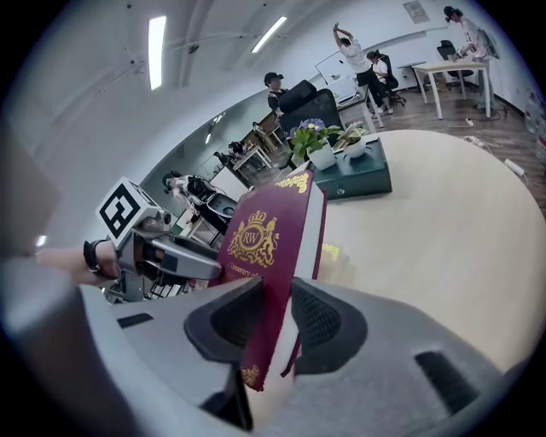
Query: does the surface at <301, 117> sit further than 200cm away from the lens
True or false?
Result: False
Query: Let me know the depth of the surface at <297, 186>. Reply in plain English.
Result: About 12.5cm from the camera.
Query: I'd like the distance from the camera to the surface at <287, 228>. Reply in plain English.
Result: I'd estimate 11.4cm.
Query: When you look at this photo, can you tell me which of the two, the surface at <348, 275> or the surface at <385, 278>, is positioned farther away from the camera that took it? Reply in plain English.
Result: The surface at <348, 275>, it's more distant.
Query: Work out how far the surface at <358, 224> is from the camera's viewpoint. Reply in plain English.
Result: Its depth is about 26.3cm.
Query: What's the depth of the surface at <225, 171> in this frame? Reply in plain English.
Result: Its depth is about 306.7cm.
